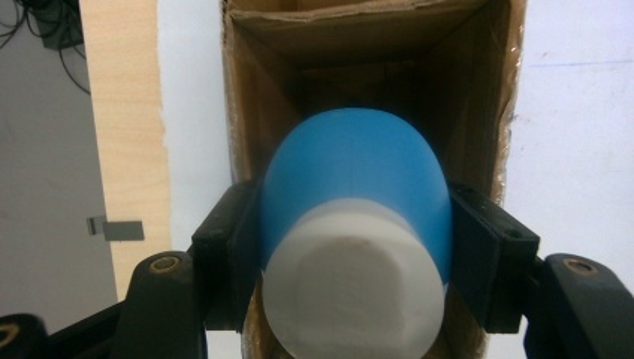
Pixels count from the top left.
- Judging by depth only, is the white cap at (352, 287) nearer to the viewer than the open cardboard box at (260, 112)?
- Yes
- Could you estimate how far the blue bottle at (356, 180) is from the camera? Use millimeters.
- About 79 millimeters from the camera.
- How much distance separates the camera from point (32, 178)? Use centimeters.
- 113.8 centimeters.
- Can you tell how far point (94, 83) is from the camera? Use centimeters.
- The camera is 31.8 centimeters from point (94, 83).
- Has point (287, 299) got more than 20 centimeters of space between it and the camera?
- No
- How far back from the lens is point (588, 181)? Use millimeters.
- Approximately 269 millimeters.
